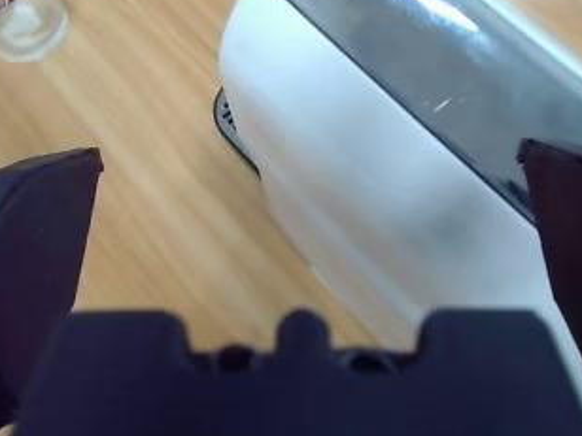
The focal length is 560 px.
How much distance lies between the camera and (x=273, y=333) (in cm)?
37.3

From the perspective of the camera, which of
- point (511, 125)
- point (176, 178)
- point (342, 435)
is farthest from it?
point (176, 178)

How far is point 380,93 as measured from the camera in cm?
18.2

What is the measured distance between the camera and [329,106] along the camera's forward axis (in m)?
0.193

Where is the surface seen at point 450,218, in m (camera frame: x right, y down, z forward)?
(0.051, 0.000, 0.180)

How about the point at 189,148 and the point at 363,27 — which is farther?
the point at 189,148

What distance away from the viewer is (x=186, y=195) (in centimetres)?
40.1

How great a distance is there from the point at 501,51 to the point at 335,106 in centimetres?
5.8

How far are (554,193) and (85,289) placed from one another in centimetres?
34.2

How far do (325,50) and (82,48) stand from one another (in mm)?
315

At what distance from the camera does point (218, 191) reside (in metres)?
0.402

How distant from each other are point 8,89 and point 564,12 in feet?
1.441

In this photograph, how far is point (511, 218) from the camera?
0.554 ft

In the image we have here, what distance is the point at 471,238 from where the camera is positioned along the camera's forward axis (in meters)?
0.178

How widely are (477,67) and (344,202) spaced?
0.226ft

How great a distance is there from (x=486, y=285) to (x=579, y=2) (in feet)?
1.185

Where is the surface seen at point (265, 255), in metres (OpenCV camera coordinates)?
(-0.017, 0.026, 0.388)

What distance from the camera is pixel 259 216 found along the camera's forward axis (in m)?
0.397

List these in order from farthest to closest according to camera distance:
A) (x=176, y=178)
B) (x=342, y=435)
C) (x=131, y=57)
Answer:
(x=131, y=57) > (x=176, y=178) > (x=342, y=435)

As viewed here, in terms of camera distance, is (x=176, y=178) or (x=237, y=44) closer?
(x=237, y=44)

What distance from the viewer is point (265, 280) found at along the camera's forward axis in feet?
1.257

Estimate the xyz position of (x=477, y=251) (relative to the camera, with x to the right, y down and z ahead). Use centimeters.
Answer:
(5.9, 1.1, 17.8)

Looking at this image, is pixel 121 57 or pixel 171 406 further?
pixel 121 57
